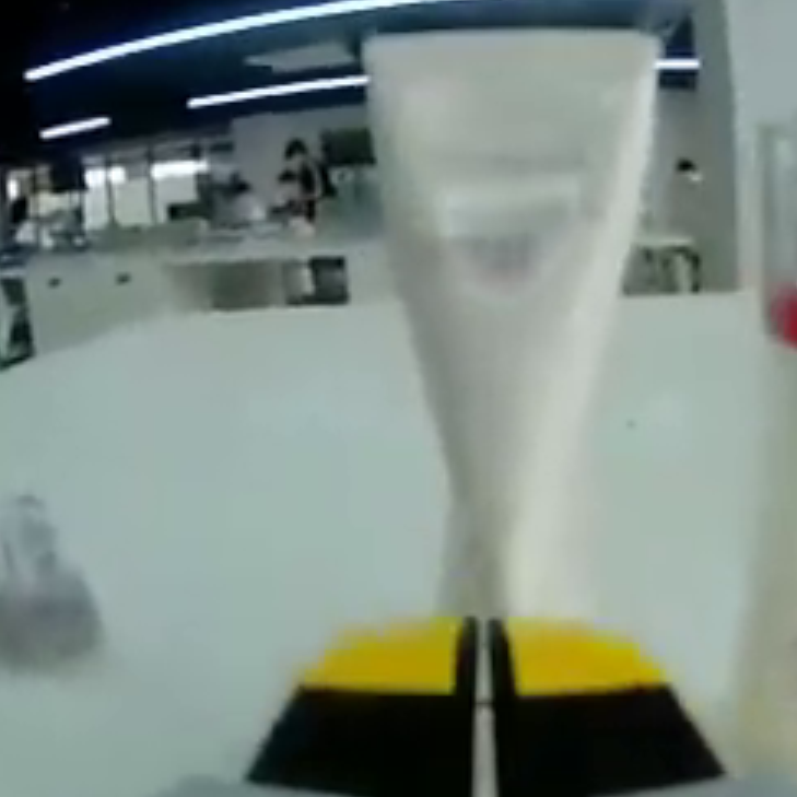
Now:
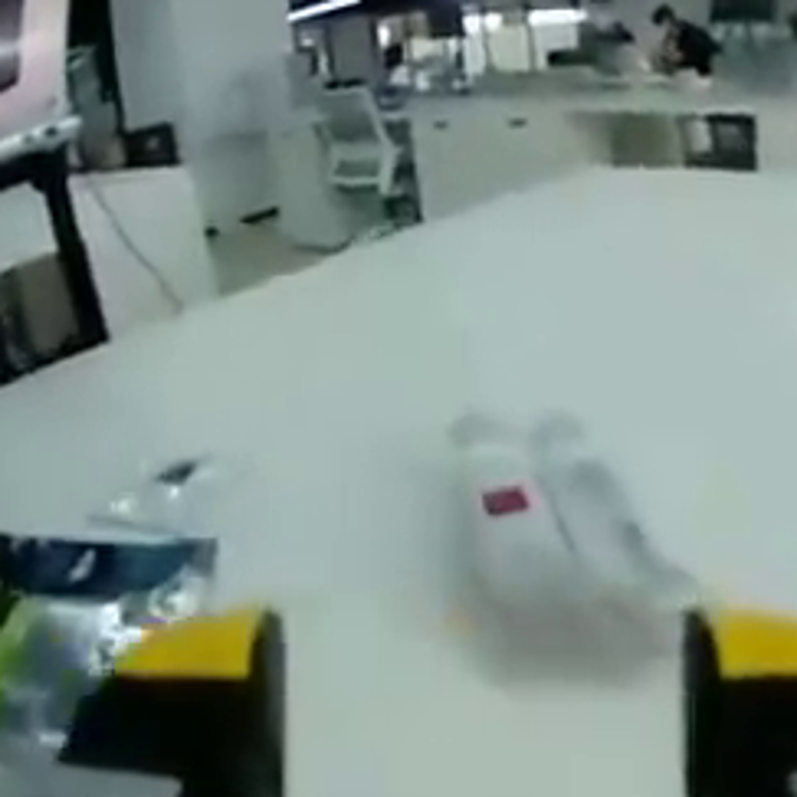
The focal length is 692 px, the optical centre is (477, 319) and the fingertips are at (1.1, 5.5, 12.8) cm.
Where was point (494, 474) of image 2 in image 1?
out of view
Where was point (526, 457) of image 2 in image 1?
out of view
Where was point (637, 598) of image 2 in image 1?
[49, 603]
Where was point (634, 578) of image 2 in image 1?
[45, 589]
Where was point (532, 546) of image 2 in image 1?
out of view
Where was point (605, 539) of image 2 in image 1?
[33, 565]
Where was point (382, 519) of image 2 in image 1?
out of view
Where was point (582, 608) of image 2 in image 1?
[12, 613]
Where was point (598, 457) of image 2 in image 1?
[47, 516]
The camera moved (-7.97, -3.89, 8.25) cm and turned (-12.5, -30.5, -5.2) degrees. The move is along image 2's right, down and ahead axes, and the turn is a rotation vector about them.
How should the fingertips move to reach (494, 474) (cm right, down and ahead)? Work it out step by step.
Match in image 1: out of view, so can't triangulate
Depth by eye: about 24.4 cm
Right of the camera = (x - centre x) * depth / focal length = (494 - 477) * 24.4 / 692 = 0.6 cm
Down from the camera = (y - centre y) * depth / focal length = (474 - 319) * 24.4 / 692 = 5.5 cm
Offset = (right, down, depth) - fingertips = (0.6, 5.5, 24.4) - (1.1, 5.5, 12.8) = (-0.5, 0.0, 11.6) cm
Is that point where the fingertips would close? no
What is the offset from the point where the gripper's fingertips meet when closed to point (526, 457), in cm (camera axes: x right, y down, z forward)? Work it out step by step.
Match in image 1: out of view, so can't triangulate
Depth by eye: about 25.2 cm
Right of the camera = (x - centre x) * depth / focal length = (526 - 477) * 25.2 / 692 = 1.8 cm
Down from the camera = (y - centre y) * depth / focal length = (457 - 319) * 25.2 / 692 = 5.0 cm
Offset = (right, down, depth) - fingertips = (1.8, 5.0, 25.2) - (1.1, 5.5, 12.8) = (0.7, -0.5, 12.4) cm
Is that point where the fingertips would close? no
